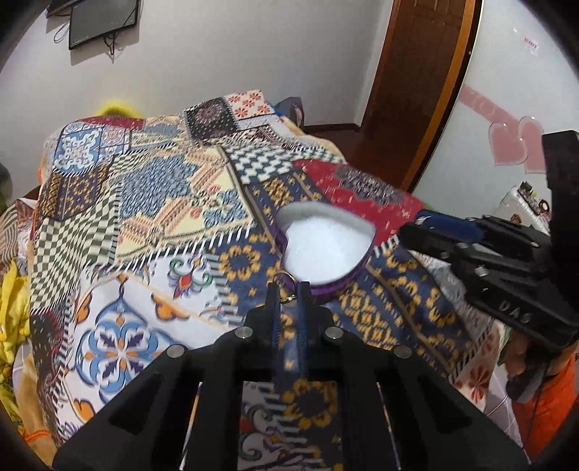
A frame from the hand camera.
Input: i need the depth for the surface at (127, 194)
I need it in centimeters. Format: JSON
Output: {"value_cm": 24.6}
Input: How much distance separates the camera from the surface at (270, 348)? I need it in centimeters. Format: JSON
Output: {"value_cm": 7.3}
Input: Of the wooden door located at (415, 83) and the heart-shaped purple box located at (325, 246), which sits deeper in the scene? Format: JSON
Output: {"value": "wooden door"}
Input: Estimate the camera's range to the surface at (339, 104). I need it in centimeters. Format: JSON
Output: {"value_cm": 173.6}
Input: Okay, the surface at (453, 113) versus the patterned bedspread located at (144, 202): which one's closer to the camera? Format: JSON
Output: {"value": "patterned bedspread located at (144, 202)"}
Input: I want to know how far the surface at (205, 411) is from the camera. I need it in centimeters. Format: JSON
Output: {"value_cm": 4.2}
